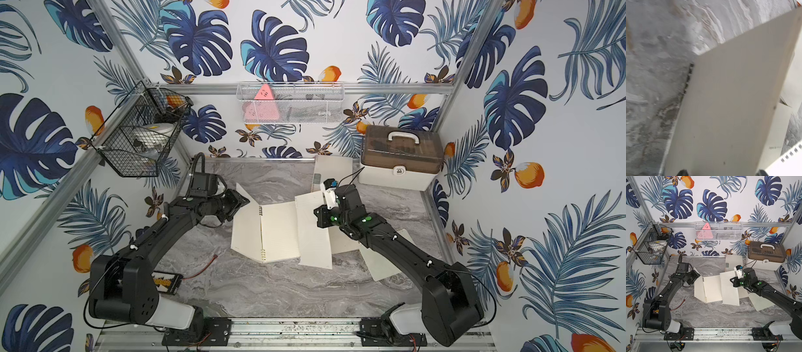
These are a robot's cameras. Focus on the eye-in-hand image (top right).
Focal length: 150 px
The depth of point [674, 39] is 211 mm.
The depth of point [677, 78] is 219 mm.
The depth of point [686, 75] is 228 mm.
The depth of point [637, 94] is 191 mm.
The depth of point [728, 12] is 264 mm.
The depth of point [628, 37] is 179 mm.
The image puts point [663, 96] at a depth of 211 mm.
